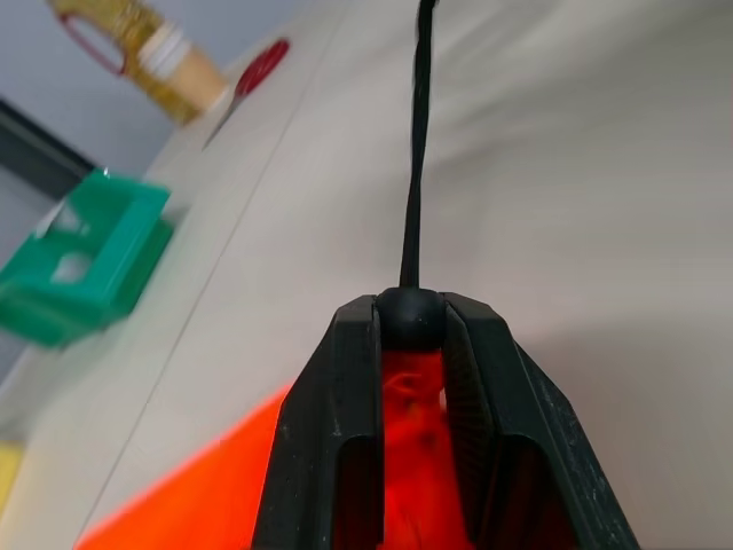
Input: how far away is the spot at <42, 124> from the camera in this shot
I need it in inches. Round it. Spell it out.
Output: Thirty-two inches.
Input: Is the gap between the camera and the spot at <501, 397> smaller than 5.5 inches? Reply YES or NO.
Output: YES.
Input: Work out how far the spot at <167, 84> is from the camera's viewpoint. I need it in inches. Round it. Spell it out.
Output: Twenty-three inches.
Input: Need depth of the spot at <84, 299> from the camera. I need it in inches. Round it. Spell it out.
Output: Thirteen inches.
Input: What's farther from the viewpoint: the spot at <25, 182> or the spot at <146, 266>?
Output: The spot at <25, 182>.
Input: Tell me if the spot at <58, 232> is nearer to the camera than 30 inches. Reply YES or NO.
Output: YES.
Input: If I drew a straight line from the spot at <42, 124> to the spot at <58, 232>, how long would it be, in inches? Round it. Spell it out.
Output: Twenty-one inches.
